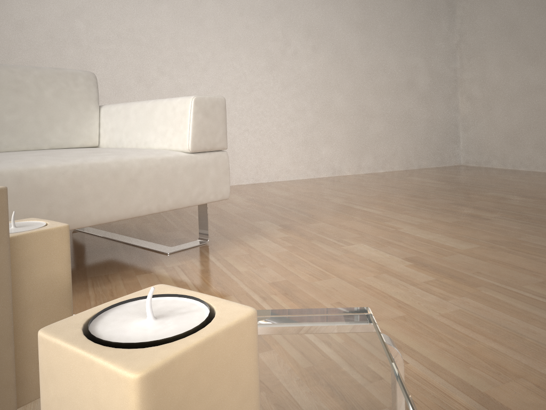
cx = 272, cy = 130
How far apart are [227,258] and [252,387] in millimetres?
1488

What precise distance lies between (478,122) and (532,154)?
0.61 metres

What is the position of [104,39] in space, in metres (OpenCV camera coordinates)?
(-1.17, -0.63, 3.25)

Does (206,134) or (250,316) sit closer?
(250,316)

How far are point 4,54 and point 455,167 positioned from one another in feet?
12.3

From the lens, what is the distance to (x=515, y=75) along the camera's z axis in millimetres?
3978

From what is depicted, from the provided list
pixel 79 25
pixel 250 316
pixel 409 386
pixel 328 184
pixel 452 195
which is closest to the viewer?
pixel 250 316

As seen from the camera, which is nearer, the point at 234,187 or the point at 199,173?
the point at 199,173

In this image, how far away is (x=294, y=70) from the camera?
384cm

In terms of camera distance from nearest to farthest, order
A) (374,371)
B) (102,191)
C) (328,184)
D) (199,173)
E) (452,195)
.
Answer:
(374,371)
(102,191)
(199,173)
(452,195)
(328,184)

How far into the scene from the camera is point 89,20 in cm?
321

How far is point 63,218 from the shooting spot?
129cm

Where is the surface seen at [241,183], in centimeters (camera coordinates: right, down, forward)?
(-24, 42, 366)

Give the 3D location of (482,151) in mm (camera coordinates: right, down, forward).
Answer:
(1944, 201, 4325)

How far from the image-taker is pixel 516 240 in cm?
174

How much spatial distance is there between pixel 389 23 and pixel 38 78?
3170 millimetres

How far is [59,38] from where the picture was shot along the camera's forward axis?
314 cm

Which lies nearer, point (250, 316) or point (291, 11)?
point (250, 316)

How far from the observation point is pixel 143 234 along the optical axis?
207 cm

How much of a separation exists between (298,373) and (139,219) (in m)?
2.13

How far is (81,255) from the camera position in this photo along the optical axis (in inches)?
68.6

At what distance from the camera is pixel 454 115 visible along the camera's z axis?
4532 millimetres

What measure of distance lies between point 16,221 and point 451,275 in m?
1.27
